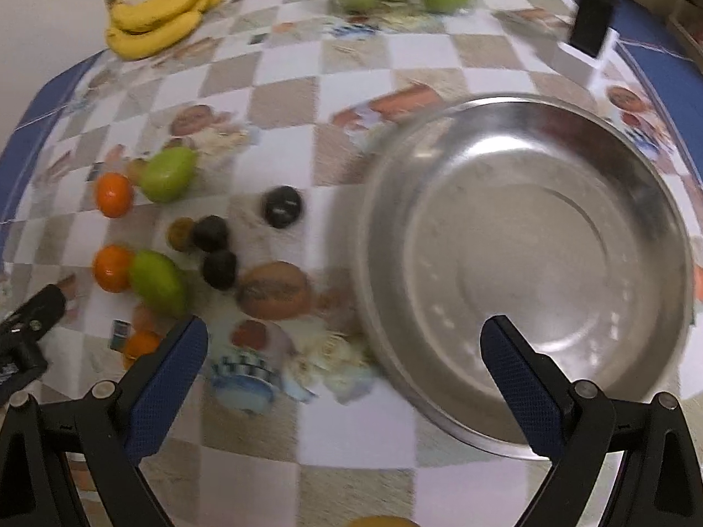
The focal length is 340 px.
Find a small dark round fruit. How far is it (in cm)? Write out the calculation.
Pixel: (283, 203)
Endpoints: (283, 185), (283, 228)
Span in the image = 228 - 185 = 43 px
Actual span: about 2.8 cm
Depth = focal length * actual span / span in the image = 340 * 2.8 / 43 = 22.1 cm
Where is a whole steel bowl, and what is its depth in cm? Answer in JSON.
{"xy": [519, 208], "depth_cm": 20.8}
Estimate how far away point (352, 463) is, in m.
0.156
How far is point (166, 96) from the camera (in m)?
0.333
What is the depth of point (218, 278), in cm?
20.3
